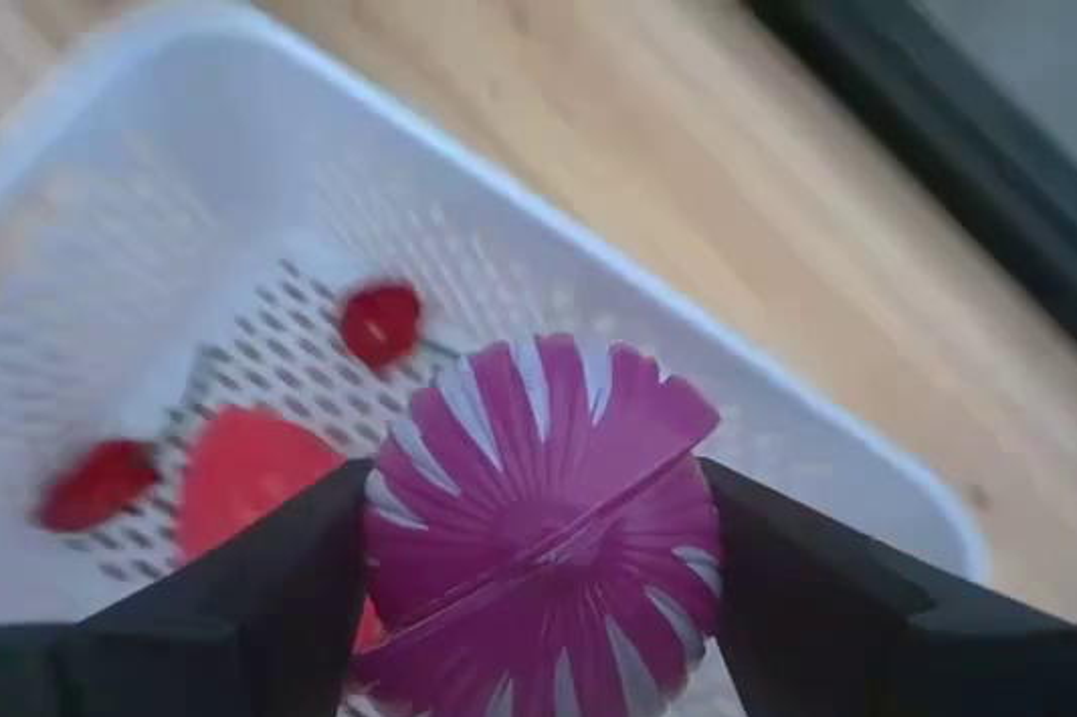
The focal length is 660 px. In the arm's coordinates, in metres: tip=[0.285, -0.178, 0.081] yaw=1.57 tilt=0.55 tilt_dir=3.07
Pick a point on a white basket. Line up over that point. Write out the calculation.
White basket: at (13, 263)
Going straight down, the gripper lands at: (534, 480)
Error right in the image ~ -0.100 m
Error up in the image ~ 0.041 m
Image right, in the arm's axes = (cos(yaw), sin(yaw)) = (cos(1.57), sin(1.57)) = (0.001, 1.000)
Image up, in the arm's axes = (-sin(yaw), cos(yaw)) = (-1.000, 0.001)
Move = error right * image right + error up * image up = -0.100 * (0.001, 1.000) + 0.041 * (-1.000, 0.001) = (-0.041, -0.100) m
Goal = tip + move = (0.285, -0.178) + (-0.041, -0.100) = (0.244, -0.278) m
Distance to move = sqrt((-0.041)**2 + (-0.100)**2) = 0.108 m
Lined up before moving (within 0.02 m)? 0.108 >= 0.02, so no
